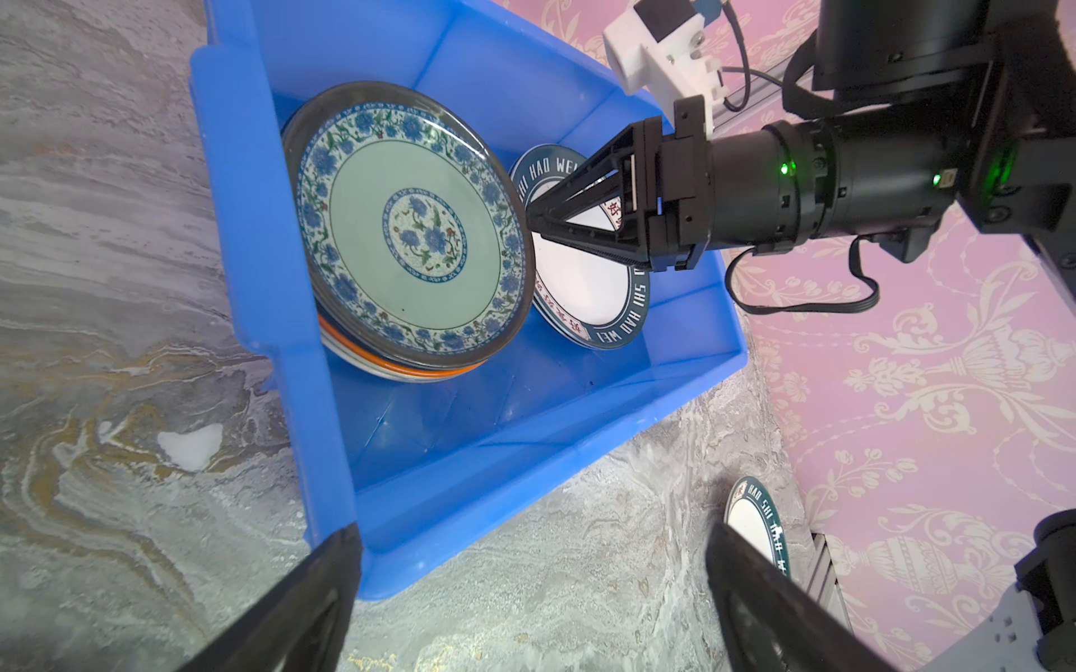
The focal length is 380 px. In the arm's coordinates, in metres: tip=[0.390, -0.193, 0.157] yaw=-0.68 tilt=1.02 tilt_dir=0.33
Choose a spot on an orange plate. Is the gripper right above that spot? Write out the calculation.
Orange plate: at (371, 358)
Where the gripper would land: (438, 529)
Gap right in the picture: about -0.012 m
Gap up in the picture: about 0.066 m
Picture right, in the arm's axes = (cos(yaw), sin(yaw)) = (cos(-0.68), sin(-0.68)) = (0.778, -0.629)
Picture up, in the arm's axes = (-sin(yaw), cos(yaw)) = (0.629, 0.778)
Move = gap right * picture right + gap up * picture up = -0.012 * (0.778, -0.629) + 0.066 * (0.629, 0.778) = (0.032, 0.059) m
Target = tip + move = (0.390, -0.193) + (0.032, 0.059) = (0.422, -0.134) m
Distance to move = sqrt(0.032^2 + 0.059^2) = 0.067 m
Lined up (within 0.02 m)? 0.067 >= 0.02, so no
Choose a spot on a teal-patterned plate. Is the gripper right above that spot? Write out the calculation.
Teal-patterned plate: at (420, 248)
Where the gripper would land: (438, 529)
Gap right in the picture: about 0.007 m, after correcting for the viewing angle (in raw pixels, the point is left of the landing spot)
Gap up in the picture: about 0.131 m
Picture right, in the arm's axes = (cos(yaw), sin(yaw)) = (cos(-0.68), sin(-0.68)) = (0.778, -0.629)
Picture up, in the arm's axes = (-sin(yaw), cos(yaw)) = (0.629, 0.778)
Move = gap right * picture right + gap up * picture up = 0.007 * (0.778, -0.629) + 0.131 * (0.629, 0.778) = (0.088, 0.098) m
Target = tip + move = (0.390, -0.193) + (0.088, 0.098) = (0.478, -0.095) m
Distance to move = sqrt(0.088^2 + 0.098^2) = 0.132 m
Lined up (within 0.02 m)? 0.132 >= 0.02, so no
